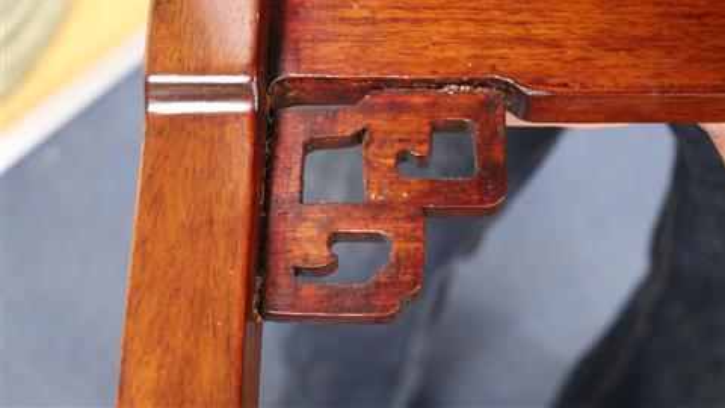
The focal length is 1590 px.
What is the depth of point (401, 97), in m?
0.527
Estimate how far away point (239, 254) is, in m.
0.497
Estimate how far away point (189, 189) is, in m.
0.505
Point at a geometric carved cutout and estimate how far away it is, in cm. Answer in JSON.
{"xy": [382, 198], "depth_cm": 51.9}
